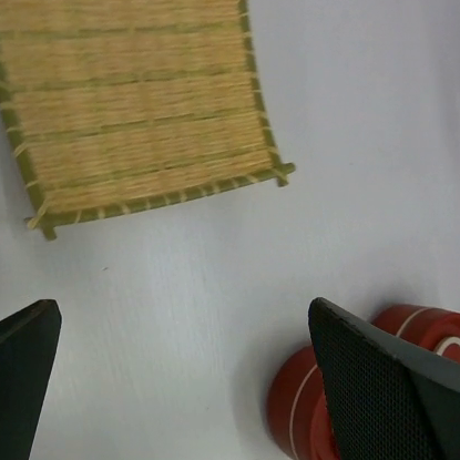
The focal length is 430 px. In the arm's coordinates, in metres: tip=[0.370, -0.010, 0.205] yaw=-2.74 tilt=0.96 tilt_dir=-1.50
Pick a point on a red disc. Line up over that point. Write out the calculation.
Red disc: at (449, 334)
Where the gripper would land: (75, 284)
Gap right in the picture ≈ 0.350 m
Gap up in the picture ≈ -0.054 m
Picture right, in the arm's axes = (cos(yaw), sin(yaw)) = (cos(-2.74), sin(-2.74)) = (-0.920, -0.391)
Picture up, in the arm's axes = (-sin(yaw), cos(yaw)) = (0.391, -0.920)
Move = gap right × picture right + gap up × picture up = 0.350 × (-0.920, -0.391) + (-0.054) × (0.391, -0.920) = (-0.343, -0.087) m
Goal = tip + move = (0.370, -0.010) + (-0.343, -0.087) = (0.027, -0.097) m
Distance to move = √((-0.343)² + (-0.087)²) = 0.354 m
Lined up to begin with (within 0.02 m)? 0.354 ≥ 0.02, so no
